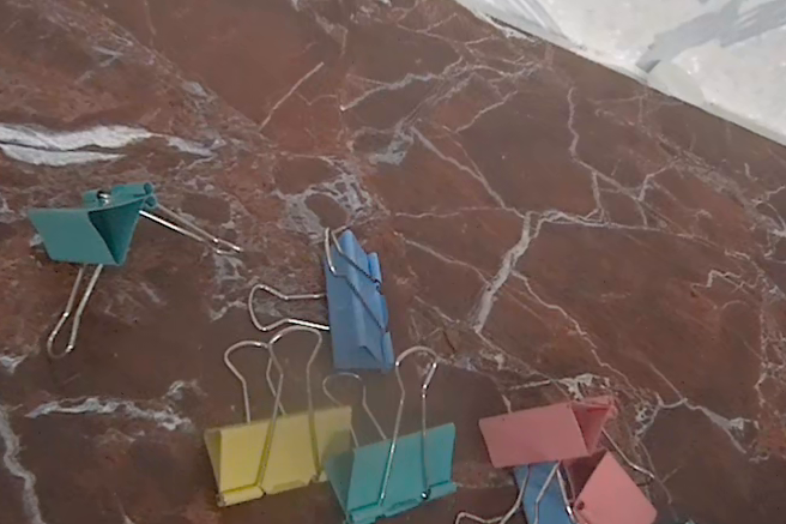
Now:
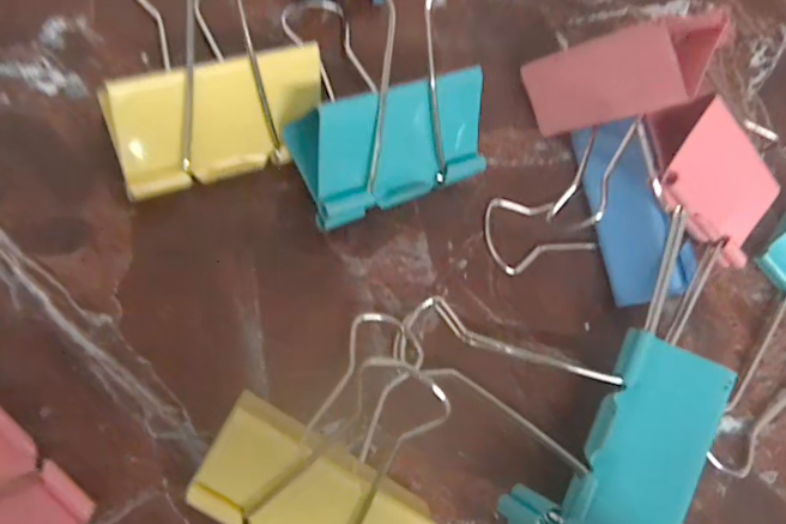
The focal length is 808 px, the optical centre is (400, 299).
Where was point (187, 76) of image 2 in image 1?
[269, 425]
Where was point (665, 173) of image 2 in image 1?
[575, 501]
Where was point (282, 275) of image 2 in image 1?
out of view
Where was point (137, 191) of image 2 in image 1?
[226, 500]
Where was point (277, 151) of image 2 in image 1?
[318, 475]
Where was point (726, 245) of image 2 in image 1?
out of view
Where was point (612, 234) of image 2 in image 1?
out of view
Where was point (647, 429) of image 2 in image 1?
out of view
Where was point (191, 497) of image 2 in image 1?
out of view
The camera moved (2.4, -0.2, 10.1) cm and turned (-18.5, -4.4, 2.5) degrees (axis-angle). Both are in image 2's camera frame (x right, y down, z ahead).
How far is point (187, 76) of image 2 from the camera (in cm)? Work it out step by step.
Same point in image 1: (269, 425)
Lens distortion: small, but non-square pixels can throw off triangulation
Depth ≈ 18.2 cm
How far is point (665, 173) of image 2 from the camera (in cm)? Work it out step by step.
Same point in image 1: (575, 501)
Lens distortion: small, but non-square pixels can throw off triangulation
Depth ≈ 20.1 cm
